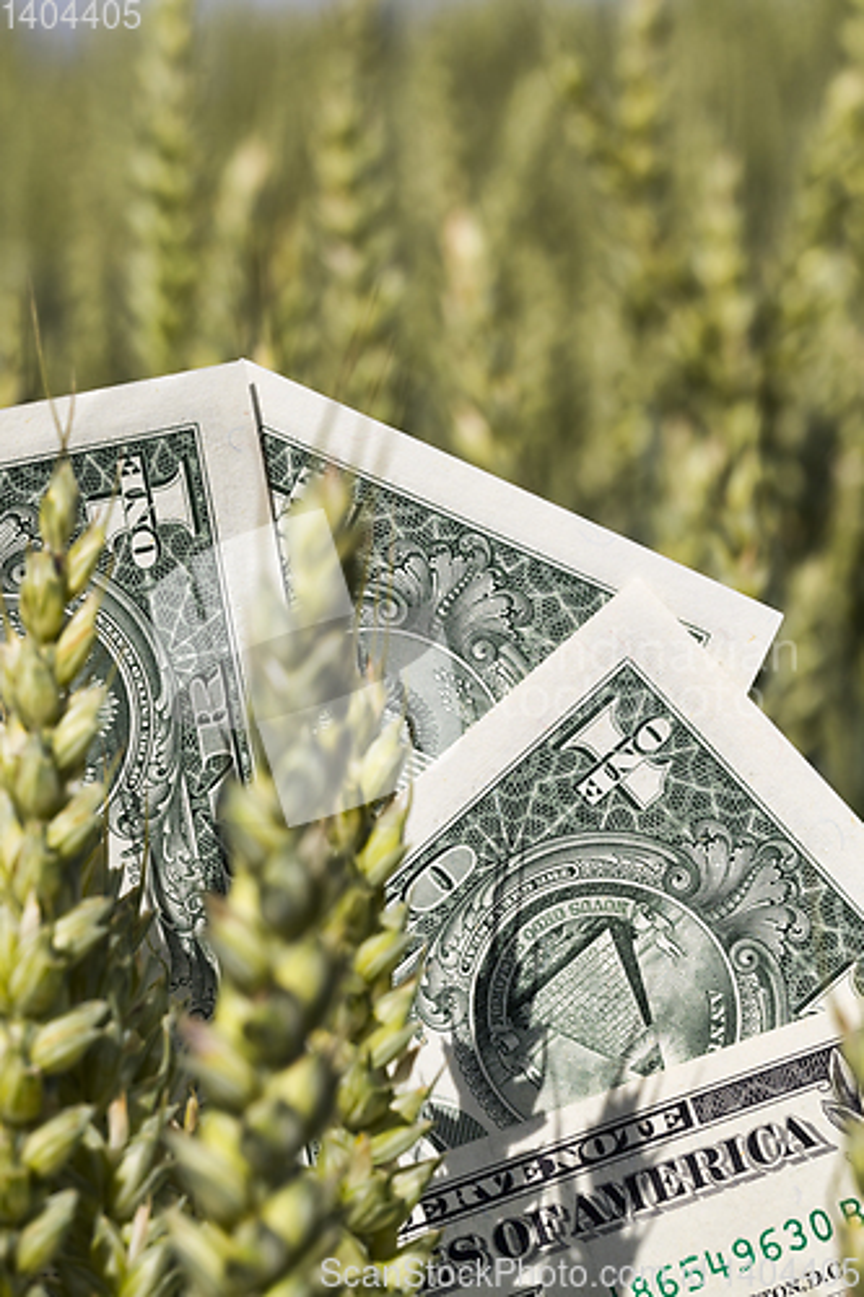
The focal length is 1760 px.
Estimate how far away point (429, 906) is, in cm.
19.5
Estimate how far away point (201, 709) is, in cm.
19.7
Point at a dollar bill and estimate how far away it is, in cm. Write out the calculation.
Pixel: (473, 566)
Edge pixels: (265, 463), (748, 686)
Span in the image = √((748 - 265)² + (686 - 463)²) = 532 px
Actual span ≈ 6.2 cm
Distance = focal length × actual span / span in the image = 1760 × 6.2 / 532 = 20.5 cm
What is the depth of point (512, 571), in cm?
20.6
